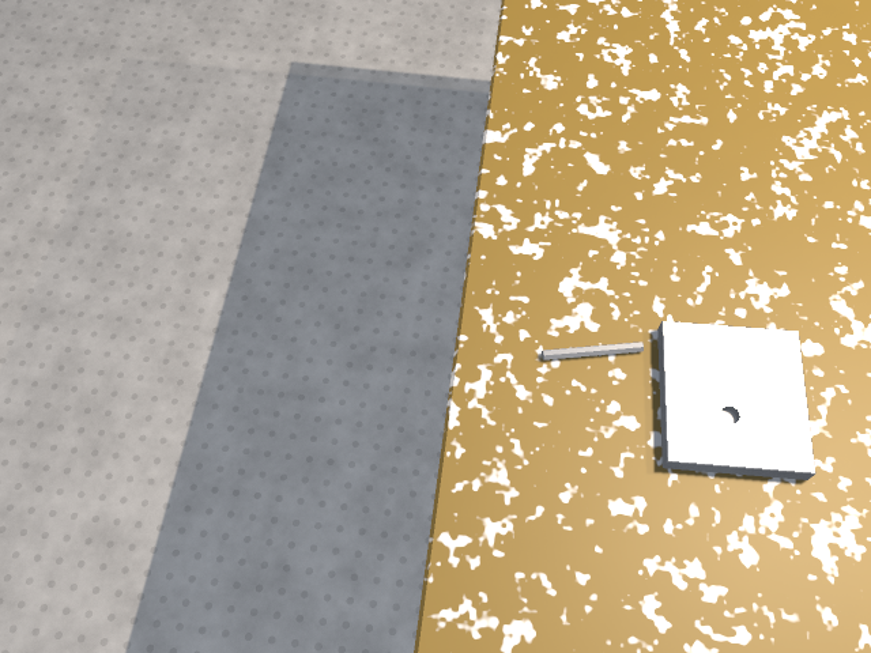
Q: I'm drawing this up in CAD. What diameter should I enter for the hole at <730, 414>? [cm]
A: approximately 0.9 centimeters
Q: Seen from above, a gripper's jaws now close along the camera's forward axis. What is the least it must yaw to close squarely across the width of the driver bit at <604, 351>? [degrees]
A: approximately 5 deg
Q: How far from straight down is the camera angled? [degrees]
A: approximately 27 deg
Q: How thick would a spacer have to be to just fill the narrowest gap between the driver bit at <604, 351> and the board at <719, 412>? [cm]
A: approximately 0.8 centimeters
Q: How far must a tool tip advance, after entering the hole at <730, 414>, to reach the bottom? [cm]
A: approximately 0.5 centimeters
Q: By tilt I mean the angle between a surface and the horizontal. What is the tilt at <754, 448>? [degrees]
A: approximately 0 deg
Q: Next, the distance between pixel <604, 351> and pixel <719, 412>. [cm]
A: approximately 6.3 centimeters
